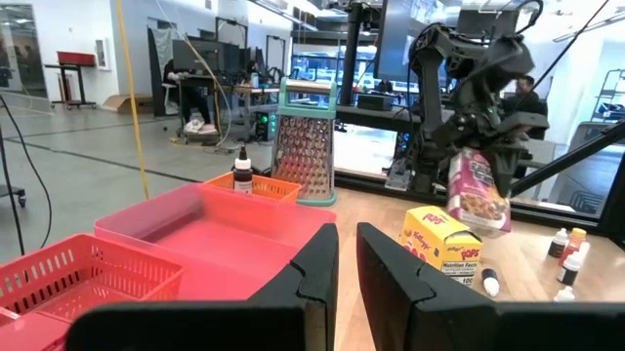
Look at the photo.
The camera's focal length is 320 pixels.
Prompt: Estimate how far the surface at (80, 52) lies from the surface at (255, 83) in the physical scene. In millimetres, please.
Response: 3034

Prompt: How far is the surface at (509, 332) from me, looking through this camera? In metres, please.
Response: 0.036

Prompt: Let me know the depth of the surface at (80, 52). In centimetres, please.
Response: 499.4

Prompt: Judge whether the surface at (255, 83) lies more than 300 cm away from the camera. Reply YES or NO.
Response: YES

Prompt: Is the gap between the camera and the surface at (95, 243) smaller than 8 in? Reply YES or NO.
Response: NO

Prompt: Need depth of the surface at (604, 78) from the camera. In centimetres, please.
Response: 312.8

